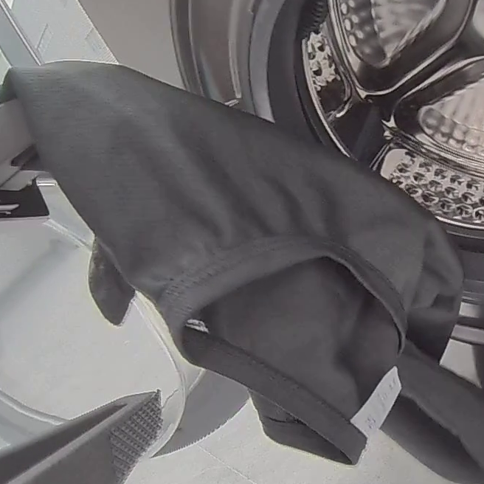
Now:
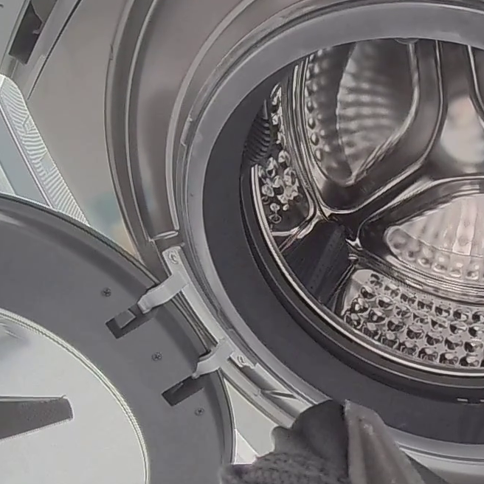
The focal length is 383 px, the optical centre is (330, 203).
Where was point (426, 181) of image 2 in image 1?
[458, 61]
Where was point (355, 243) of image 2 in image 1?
[390, 123]
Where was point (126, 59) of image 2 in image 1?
out of view
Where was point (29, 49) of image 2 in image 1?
out of view
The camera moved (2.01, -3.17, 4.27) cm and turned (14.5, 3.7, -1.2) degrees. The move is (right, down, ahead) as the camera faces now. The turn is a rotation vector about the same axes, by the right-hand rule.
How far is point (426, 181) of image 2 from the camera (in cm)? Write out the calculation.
In image 1: (458, 61)
Lens distortion: too large to triangulate
Depth ≈ 49.9 cm
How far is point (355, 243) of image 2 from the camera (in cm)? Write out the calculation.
In image 1: (390, 123)
Lens distortion: small
Corrected for the turn = (390, 123) rotated by (-14.5, -3.7, 1.2) degrees = (364, 222)
Shift in y = 222 - 243 = -21 px
Pixels from centre = 222 - 203 = 19 px
Depth = (focal length * move down - pixels from centre * move ahead) / shift = (383 * (-3.17) - 19 * 4.27) / (-21) = (-1214.11 - 81.13) / (-21) = -1295.24 / (-21) = 61.7 cm
